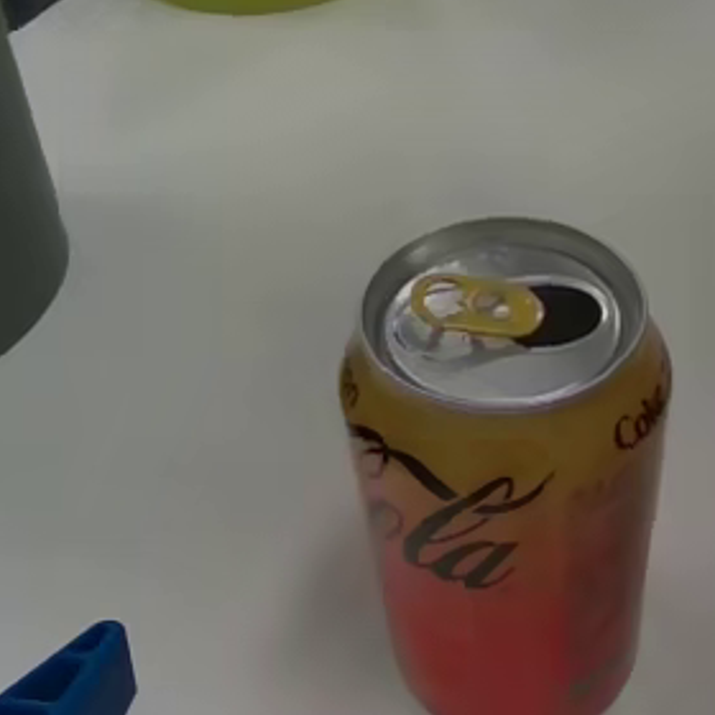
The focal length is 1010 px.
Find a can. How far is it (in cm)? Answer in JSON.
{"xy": [511, 511], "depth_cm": 18.5}
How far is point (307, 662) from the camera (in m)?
0.274
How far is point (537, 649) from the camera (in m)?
0.219
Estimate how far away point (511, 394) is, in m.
0.179
